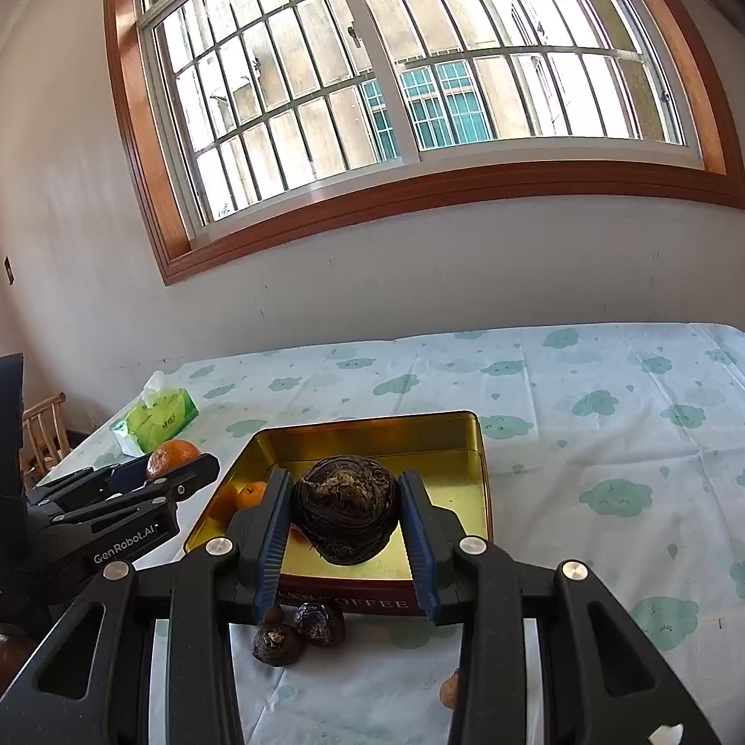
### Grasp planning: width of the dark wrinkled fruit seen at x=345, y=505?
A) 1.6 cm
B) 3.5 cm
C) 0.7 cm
B

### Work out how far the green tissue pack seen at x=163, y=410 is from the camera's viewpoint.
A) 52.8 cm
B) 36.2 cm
A

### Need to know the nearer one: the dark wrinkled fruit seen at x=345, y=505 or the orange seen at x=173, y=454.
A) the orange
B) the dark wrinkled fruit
B

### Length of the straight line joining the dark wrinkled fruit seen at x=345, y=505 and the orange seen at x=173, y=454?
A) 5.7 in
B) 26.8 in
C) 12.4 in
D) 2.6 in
A

